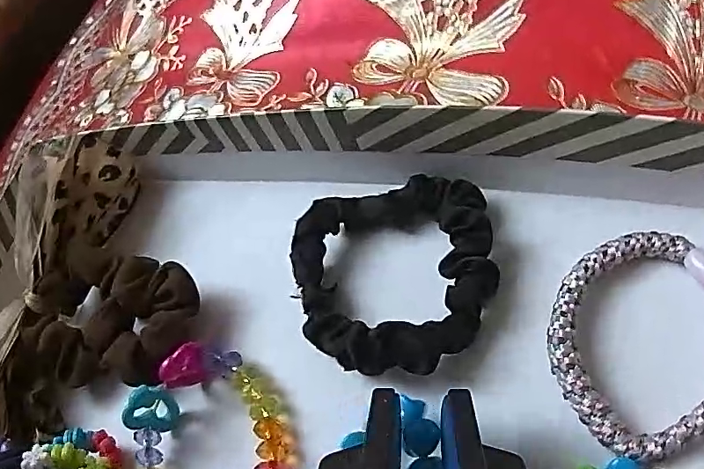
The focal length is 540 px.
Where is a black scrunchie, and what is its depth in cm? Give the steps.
Location: (456, 203)
Edges: (302, 295), (492, 262)
Span in the image = sqrt((492 - 302)^2 + (295 - 262)^2) = 193 px
Actual span: about 5.7 cm
Depth = focal length * actual span / span in the image = 540 * 5.7 / 193 = 15.9 cm
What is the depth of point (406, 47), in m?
0.21
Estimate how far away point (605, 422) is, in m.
0.12
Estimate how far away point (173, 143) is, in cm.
19.4
